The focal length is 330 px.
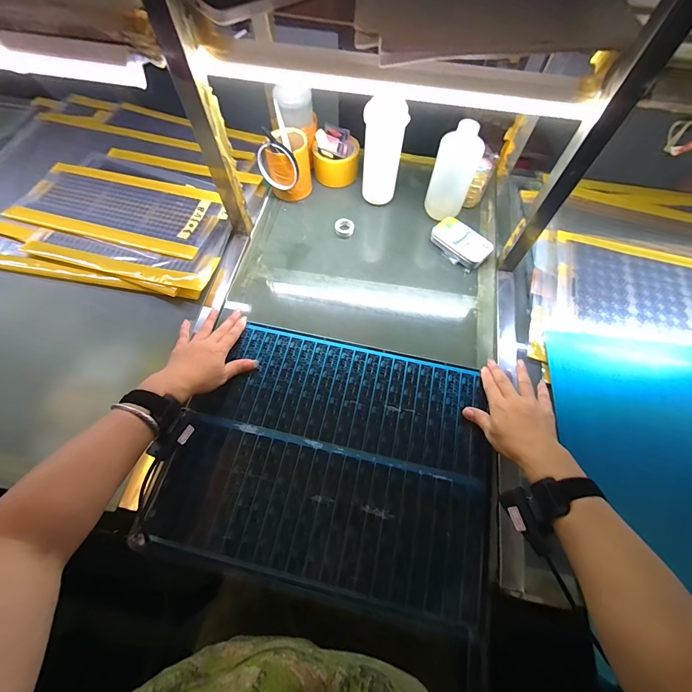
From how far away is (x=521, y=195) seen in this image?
0.690 metres

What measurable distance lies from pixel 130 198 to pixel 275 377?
0.484 m

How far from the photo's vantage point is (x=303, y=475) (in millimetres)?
455

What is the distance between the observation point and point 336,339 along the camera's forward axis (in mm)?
551

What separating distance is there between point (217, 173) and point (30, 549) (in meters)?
0.509

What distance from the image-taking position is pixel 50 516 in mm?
281

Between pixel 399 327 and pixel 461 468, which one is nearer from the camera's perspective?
pixel 461 468

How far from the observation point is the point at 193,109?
0.430m

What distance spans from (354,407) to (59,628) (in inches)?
16.58

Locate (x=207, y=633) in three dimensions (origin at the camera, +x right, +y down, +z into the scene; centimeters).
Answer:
(-18.3, 38.2, 43.5)

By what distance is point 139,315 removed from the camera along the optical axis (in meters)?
0.572

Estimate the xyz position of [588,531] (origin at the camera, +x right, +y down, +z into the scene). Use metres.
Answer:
(0.225, 0.173, 0.305)

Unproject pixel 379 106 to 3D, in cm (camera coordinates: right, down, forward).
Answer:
(5.5, -39.0, 53.5)

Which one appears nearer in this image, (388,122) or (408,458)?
(408,458)

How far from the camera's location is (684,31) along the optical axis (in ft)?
0.993

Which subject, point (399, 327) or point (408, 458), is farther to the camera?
point (399, 327)

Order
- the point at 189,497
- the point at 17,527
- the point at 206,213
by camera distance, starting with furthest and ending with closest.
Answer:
the point at 206,213 > the point at 189,497 > the point at 17,527

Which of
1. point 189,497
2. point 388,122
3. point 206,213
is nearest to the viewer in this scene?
point 189,497

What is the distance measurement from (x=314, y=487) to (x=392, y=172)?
22.26 inches

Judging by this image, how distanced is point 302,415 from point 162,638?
0.320 metres

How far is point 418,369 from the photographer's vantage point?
524mm

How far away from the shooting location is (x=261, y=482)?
45.0cm

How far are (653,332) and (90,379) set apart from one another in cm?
95.1
